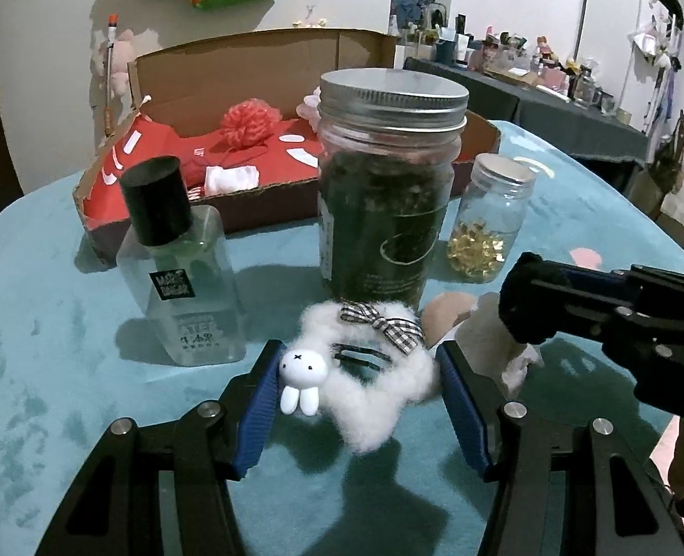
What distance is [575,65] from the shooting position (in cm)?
107.1

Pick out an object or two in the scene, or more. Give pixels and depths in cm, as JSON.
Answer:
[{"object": "white fluffy hair clip", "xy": [368, 385], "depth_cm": 10.5}, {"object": "dark-draped side table", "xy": [558, 103], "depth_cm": 76.2}]

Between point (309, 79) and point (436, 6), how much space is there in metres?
4.168

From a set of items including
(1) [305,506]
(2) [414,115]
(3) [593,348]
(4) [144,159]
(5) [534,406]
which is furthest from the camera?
(4) [144,159]

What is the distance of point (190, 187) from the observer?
27.3 cm

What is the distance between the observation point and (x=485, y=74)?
3.177 ft

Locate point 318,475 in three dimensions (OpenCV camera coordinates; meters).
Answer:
(-0.011, 0.085, 0.117)

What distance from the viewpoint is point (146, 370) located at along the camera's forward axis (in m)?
0.146

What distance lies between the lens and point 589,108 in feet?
3.043

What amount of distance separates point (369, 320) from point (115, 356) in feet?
0.498

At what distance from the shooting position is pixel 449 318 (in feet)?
0.502

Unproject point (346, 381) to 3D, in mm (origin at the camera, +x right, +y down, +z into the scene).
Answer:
(1, 35, 103)

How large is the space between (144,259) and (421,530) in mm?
154

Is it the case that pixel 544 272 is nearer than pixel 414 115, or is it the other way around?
pixel 414 115

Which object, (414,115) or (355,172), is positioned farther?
(355,172)

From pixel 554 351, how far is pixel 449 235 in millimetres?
123

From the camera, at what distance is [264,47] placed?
0.328 m

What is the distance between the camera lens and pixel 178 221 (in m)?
0.103
